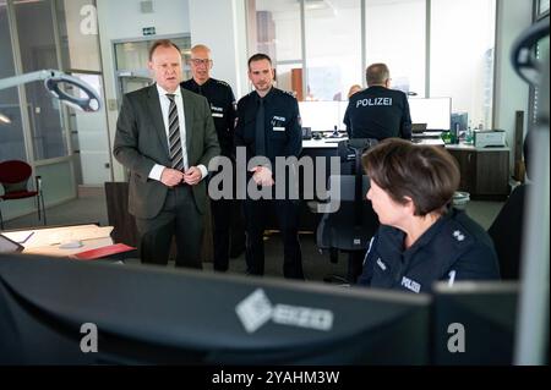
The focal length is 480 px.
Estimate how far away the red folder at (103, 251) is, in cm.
171.0
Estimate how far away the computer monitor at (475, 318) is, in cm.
51.6
